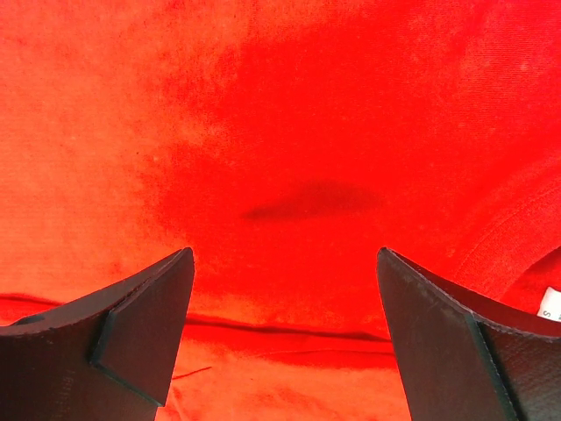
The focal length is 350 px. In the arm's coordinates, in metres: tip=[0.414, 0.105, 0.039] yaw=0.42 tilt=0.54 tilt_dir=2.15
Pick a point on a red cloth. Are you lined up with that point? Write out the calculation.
Red cloth: pixel (285, 138)
Where the gripper would land: (288, 240)
Error right in the image ~ -0.001 m
Error up in the image ~ 0.049 m
Image right, in the arm's axes = (cos(yaw), sin(yaw)) = (cos(0.42), sin(0.42)) = (0.913, 0.408)
Image up, in the arm's axes = (-sin(yaw), cos(yaw)) = (-0.408, 0.913)
Move = error right * image right + error up * image up = -0.001 * (0.913, 0.408) + 0.049 * (-0.408, 0.913) = (-0.021, 0.044) m
New position = tip + move = (0.414, 0.105) + (-0.021, 0.044) = (0.393, 0.149) m
Length of the move = sqrt((-0.021)**2 + 0.044**2) = 0.049 m
Lined up (within 0.02 m)? 0.049 >= 0.02, so no
